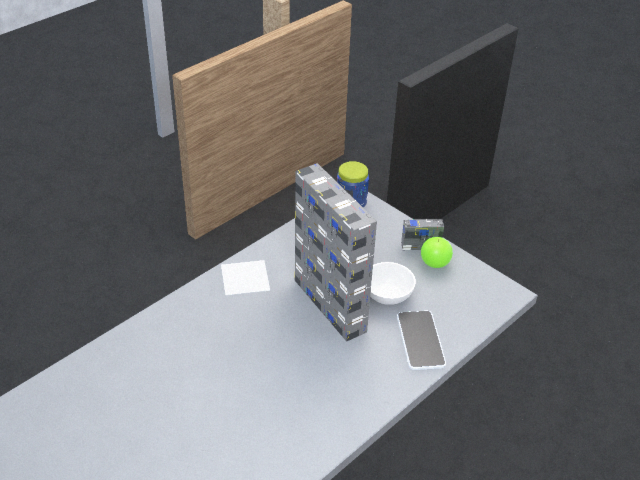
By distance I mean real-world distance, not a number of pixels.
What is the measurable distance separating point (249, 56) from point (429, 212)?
0.921 m

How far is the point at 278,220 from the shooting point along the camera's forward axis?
3456 millimetres

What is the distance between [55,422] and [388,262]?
30.38 inches

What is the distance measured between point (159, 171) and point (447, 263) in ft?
6.553

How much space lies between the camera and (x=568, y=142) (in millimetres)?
3920

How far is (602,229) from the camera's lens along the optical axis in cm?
346.5

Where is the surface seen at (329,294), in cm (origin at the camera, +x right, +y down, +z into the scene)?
(2.0, 11.3, 180.5)

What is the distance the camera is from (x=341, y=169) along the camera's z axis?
2.095 meters

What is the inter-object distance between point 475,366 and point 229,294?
1.271 m

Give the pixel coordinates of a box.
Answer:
(420,232)

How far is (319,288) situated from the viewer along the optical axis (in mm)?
1840

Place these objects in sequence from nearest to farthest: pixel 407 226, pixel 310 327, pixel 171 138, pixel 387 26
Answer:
pixel 310 327 < pixel 407 226 < pixel 171 138 < pixel 387 26

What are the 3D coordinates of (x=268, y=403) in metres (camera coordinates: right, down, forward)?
(-0.100, 0.317, 1.686)

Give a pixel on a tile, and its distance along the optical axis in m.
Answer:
[245, 277], 1.947 m

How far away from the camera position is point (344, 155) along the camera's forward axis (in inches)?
149.66

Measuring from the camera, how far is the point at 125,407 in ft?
5.479

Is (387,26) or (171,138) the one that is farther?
(387,26)

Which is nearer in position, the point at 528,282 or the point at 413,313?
the point at 413,313

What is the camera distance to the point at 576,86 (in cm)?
429.0
